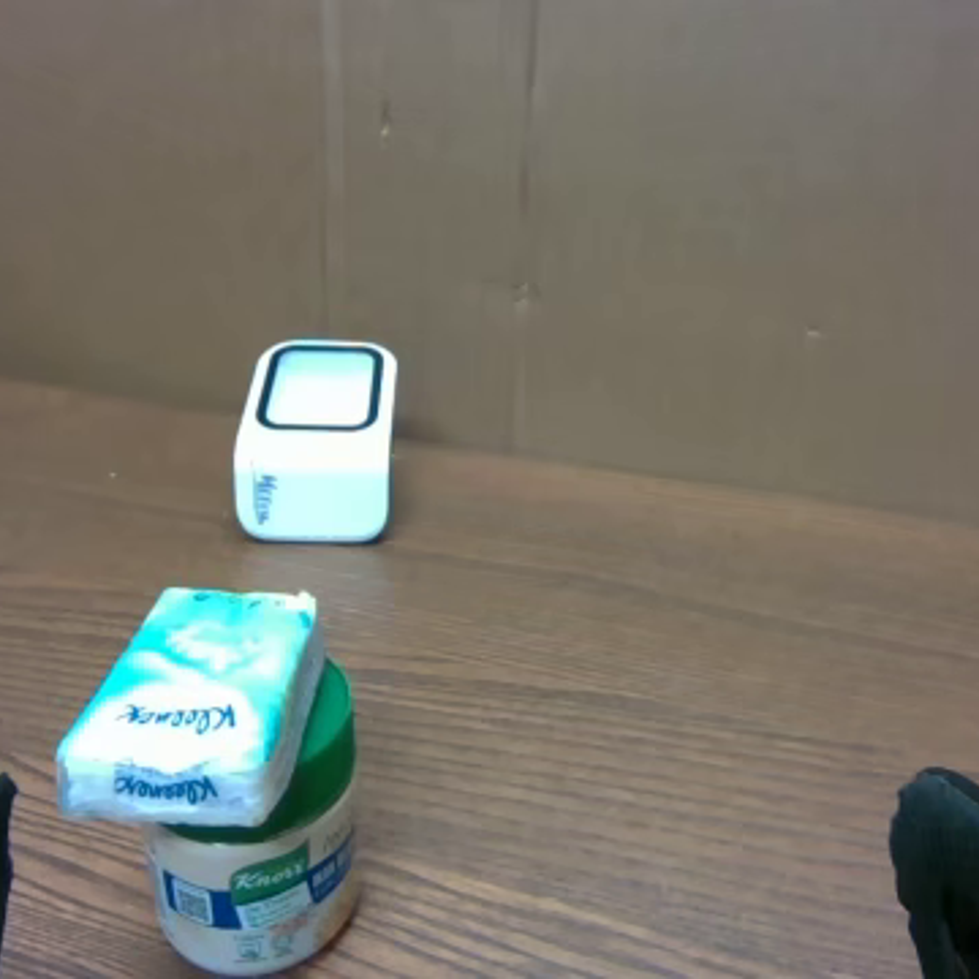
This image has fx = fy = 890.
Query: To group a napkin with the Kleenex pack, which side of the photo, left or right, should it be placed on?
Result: Left.
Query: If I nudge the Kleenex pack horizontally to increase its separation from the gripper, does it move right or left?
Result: Left.
